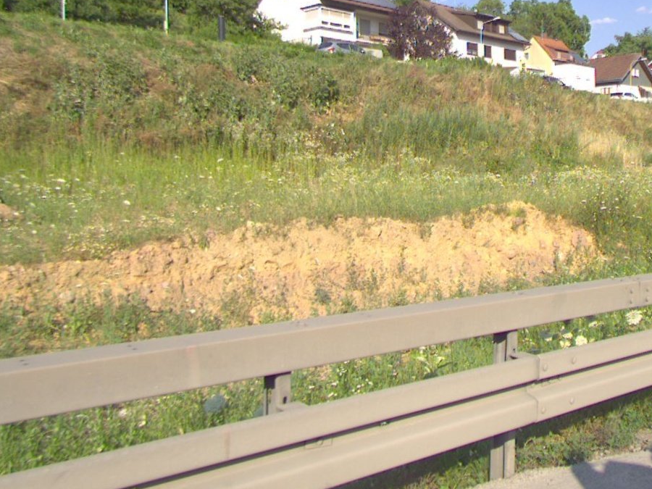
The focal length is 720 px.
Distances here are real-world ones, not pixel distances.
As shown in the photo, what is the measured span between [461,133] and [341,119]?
15.5ft

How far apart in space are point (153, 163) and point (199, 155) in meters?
1.51

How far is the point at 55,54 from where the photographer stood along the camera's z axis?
24471 millimetres

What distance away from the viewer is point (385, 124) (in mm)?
25270

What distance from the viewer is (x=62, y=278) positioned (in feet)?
25.5

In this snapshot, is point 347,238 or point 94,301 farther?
point 347,238

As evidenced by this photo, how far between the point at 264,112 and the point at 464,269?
560 inches

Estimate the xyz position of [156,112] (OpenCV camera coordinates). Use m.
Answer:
(-5.23, -4.00, 23.05)

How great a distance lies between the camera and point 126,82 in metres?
23.4

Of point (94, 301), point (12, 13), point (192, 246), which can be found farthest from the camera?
point (12, 13)

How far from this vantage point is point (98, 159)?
61.8 feet

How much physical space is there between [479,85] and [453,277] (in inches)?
982

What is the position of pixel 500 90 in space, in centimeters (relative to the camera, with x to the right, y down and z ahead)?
(879, -743, 3493)

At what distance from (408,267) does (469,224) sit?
5.59ft

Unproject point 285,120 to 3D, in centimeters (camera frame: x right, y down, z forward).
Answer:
(-132, -408, 2462)

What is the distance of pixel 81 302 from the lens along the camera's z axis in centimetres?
735

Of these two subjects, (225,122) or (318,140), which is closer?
(225,122)

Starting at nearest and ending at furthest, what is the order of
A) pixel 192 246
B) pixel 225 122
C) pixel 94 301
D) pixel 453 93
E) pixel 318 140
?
pixel 94 301 → pixel 192 246 → pixel 225 122 → pixel 318 140 → pixel 453 93

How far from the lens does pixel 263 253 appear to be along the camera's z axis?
9264 millimetres

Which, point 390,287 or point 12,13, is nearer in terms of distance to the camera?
point 390,287

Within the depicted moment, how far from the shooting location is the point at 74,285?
7093 mm

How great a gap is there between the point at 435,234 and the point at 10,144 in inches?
485

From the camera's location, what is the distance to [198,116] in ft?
79.4
